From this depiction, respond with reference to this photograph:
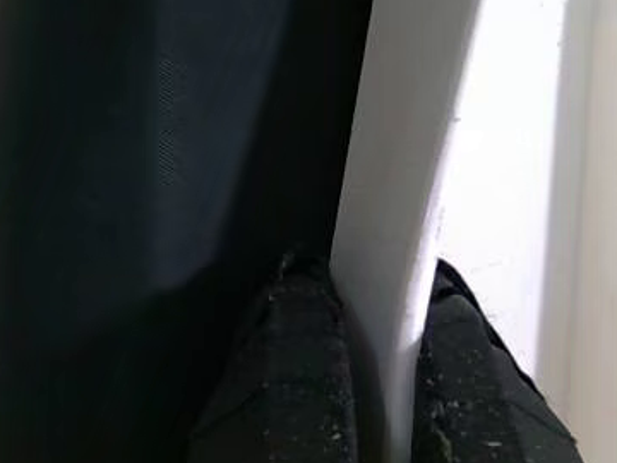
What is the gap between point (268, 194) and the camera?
99mm

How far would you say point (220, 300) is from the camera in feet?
0.31

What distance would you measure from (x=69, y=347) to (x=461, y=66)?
5.9cm

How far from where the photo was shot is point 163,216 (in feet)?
0.30

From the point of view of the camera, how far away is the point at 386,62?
9.6 cm

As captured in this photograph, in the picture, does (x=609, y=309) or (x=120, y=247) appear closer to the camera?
(x=120, y=247)

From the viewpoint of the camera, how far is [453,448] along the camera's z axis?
0.06 metres

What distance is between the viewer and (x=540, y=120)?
145 millimetres

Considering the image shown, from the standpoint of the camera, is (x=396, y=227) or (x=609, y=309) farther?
(x=609, y=309)

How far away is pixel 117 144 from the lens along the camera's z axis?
9.0 cm

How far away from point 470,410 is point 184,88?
0.06 metres

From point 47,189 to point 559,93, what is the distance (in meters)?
0.11

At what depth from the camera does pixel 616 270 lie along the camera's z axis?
144 mm

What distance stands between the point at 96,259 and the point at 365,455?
0.04m

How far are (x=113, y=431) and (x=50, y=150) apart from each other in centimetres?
3.7

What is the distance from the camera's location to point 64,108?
0.09 metres

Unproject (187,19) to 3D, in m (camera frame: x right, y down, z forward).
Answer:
(-0.017, -0.029, 0.095)

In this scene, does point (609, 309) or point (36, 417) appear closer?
point (36, 417)

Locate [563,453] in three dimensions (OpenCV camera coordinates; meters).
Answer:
(0.024, 0.020, 0.066)

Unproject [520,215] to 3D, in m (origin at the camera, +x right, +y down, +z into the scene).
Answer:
(0.042, -0.003, 0.139)

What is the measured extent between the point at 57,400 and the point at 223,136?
4.0 cm
